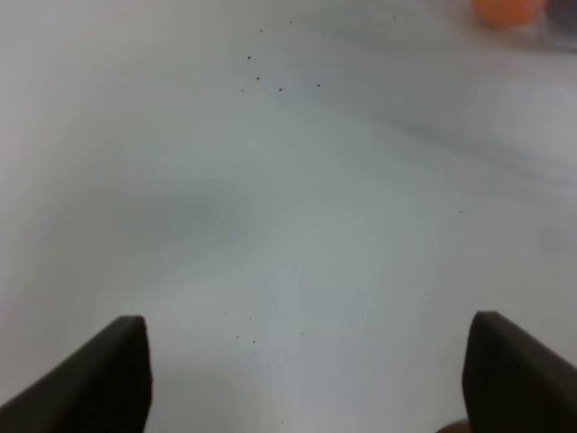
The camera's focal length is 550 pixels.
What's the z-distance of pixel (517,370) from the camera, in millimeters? 99 mm
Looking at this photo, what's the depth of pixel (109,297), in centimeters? 35.2 cm
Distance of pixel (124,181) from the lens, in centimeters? 39.4 cm
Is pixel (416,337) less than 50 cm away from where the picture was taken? yes
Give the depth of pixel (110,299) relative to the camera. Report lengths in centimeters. 35.1 cm
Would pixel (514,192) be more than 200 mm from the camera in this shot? yes
